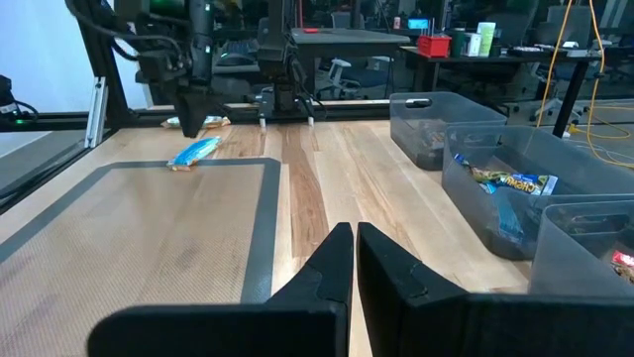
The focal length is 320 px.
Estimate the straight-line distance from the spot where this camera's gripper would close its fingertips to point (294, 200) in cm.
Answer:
32.9

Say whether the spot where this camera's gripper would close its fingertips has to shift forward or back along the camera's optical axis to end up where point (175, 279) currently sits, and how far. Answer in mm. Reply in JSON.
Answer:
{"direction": "forward", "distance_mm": 198}

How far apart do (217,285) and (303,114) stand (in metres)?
0.505

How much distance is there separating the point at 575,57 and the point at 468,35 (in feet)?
2.705

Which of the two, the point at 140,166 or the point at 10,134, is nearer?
the point at 140,166

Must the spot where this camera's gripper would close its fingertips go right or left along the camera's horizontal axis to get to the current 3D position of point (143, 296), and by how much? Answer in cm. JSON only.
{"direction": "left", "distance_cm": 17.1}

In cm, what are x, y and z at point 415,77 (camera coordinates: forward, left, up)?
(275.1, -80.6, 87.2)

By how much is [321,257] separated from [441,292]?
1.11 inches

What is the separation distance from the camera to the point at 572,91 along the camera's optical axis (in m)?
2.659

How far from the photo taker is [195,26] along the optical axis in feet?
1.486

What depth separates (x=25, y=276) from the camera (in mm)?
311

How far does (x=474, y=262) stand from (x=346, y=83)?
296.0cm

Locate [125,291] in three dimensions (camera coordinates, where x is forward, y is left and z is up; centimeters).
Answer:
(29.3, 18.0, -10.2)

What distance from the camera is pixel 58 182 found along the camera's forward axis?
1.599 feet

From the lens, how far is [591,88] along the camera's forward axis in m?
3.283

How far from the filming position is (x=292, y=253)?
341 mm

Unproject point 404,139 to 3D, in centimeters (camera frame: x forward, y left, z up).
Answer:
(58.8, -15.2, 7.4)

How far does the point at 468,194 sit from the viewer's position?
0.392m

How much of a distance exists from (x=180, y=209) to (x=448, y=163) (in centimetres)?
36.7

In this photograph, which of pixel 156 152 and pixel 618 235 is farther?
pixel 156 152

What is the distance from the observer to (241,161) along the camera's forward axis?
1.816 ft

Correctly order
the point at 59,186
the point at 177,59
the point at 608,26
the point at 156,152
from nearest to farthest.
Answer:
1. the point at 177,59
2. the point at 59,186
3. the point at 156,152
4. the point at 608,26

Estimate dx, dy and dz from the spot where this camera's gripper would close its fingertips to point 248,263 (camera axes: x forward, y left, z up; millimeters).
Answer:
(218, 85, -66)

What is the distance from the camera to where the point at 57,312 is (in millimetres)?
271

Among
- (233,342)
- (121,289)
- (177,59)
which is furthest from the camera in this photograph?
(177,59)

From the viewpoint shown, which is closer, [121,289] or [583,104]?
[121,289]

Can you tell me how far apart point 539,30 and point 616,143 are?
1.385m
